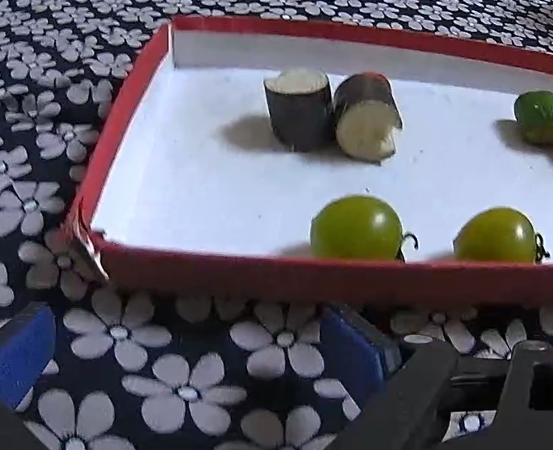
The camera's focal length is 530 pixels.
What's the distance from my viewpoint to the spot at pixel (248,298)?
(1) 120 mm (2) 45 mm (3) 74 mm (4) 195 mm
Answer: (4) 195 mm
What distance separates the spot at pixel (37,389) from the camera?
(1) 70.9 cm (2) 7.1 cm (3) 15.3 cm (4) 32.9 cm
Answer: (3) 15.3 cm
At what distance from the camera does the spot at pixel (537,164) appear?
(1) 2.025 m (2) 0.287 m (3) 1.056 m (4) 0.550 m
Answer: (2) 0.287 m
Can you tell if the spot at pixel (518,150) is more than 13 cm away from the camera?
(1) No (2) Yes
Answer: (2) Yes
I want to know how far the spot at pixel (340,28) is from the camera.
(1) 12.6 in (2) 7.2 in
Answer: (1) 12.6 in
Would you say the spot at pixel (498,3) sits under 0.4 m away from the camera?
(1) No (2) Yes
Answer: (1) No
